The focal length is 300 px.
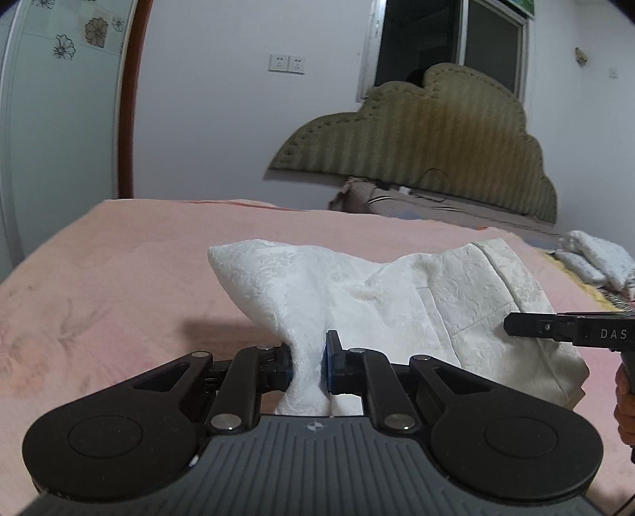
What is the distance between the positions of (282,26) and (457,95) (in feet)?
3.27

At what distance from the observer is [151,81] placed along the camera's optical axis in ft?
3.53

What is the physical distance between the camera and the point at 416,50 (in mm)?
1247

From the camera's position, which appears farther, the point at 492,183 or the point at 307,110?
the point at 492,183

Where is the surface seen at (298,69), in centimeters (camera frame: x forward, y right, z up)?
(120.1, -7.6, 95.2)

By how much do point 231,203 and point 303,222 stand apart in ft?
0.66

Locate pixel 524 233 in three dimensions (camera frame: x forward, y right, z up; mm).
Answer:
(1309, 1147, 181)

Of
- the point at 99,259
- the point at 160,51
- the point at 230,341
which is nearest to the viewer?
the point at 230,341

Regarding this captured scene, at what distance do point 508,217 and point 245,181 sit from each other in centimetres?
160.5

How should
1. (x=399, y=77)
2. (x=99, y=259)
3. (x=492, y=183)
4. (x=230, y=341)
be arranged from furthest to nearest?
(x=492, y=183)
(x=399, y=77)
(x=99, y=259)
(x=230, y=341)

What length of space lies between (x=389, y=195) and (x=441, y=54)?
39.33 inches

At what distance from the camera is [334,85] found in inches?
49.69

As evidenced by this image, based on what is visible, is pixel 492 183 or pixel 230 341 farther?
pixel 492 183

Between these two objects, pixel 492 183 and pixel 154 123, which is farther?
pixel 492 183

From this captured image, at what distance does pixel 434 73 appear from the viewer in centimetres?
124.4

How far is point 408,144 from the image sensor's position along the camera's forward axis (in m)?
1.40

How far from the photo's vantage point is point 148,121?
1.17 metres

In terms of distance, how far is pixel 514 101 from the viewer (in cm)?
134.2

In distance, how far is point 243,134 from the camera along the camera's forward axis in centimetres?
130.1

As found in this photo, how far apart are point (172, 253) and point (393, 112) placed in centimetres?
133.1

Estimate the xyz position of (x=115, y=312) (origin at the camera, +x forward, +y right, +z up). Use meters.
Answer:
(0.284, -0.231, -0.054)

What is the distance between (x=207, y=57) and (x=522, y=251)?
1.55 m

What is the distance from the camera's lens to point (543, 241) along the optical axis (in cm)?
119.0
